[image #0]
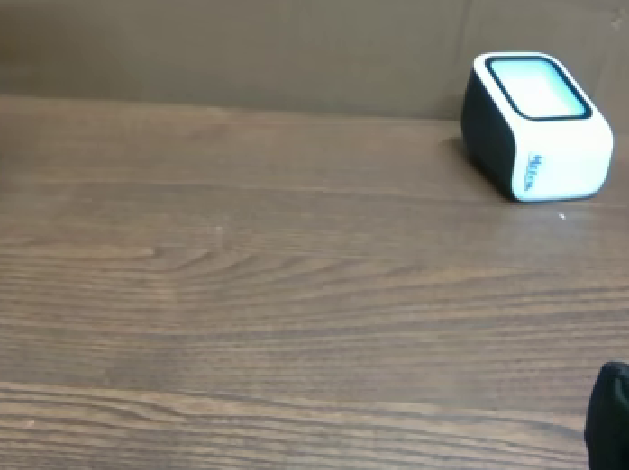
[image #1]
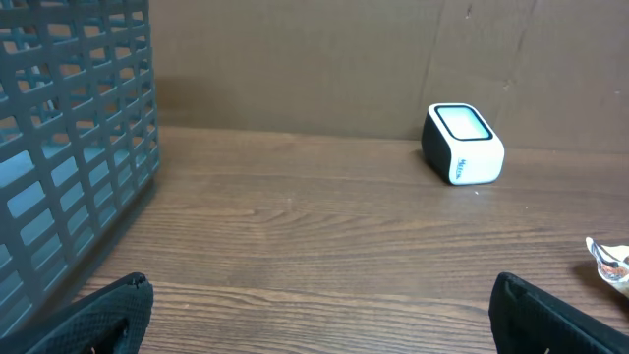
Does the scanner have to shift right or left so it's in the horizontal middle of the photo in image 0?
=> left
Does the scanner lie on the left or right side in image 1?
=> right
